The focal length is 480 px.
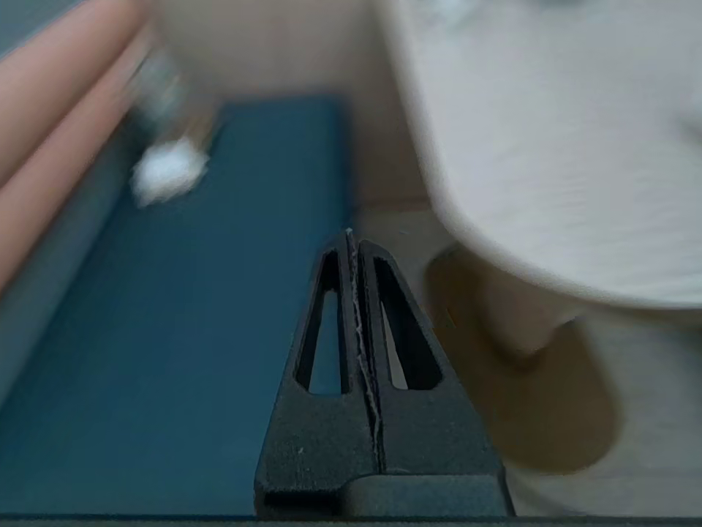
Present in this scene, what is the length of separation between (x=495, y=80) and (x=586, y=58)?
0.158 m

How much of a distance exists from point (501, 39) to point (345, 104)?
2.562 feet

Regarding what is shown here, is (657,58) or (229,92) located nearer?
(657,58)

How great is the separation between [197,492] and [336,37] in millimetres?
1263

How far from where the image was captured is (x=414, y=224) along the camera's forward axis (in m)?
1.669

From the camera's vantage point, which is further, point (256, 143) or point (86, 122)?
point (256, 143)

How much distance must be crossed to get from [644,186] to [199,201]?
32.02 inches

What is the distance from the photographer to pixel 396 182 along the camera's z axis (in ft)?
5.732

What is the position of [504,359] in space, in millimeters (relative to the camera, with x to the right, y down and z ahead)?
(370, 234, 1196)

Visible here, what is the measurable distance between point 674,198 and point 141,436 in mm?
657

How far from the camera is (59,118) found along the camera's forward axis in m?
0.780

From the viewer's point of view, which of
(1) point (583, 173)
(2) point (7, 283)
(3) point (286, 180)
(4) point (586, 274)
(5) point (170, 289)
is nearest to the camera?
(4) point (586, 274)

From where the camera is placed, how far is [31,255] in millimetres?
742

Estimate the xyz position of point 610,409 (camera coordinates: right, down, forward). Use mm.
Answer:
(571, 324, 1103)

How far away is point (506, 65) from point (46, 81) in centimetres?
72.6

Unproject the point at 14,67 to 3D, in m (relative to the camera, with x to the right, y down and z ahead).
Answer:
(-0.520, -0.303, 0.690)

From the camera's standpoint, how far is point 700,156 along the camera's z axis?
0.519 meters

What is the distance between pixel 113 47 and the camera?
974mm

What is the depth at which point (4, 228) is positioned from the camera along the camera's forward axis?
24.52 inches

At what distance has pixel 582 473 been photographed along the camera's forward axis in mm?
996

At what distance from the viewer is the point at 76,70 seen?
2.690 ft

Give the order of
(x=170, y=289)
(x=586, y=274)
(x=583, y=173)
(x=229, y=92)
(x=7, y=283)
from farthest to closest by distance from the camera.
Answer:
(x=229, y=92), (x=170, y=289), (x=7, y=283), (x=583, y=173), (x=586, y=274)

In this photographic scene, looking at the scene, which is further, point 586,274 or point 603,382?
point 603,382
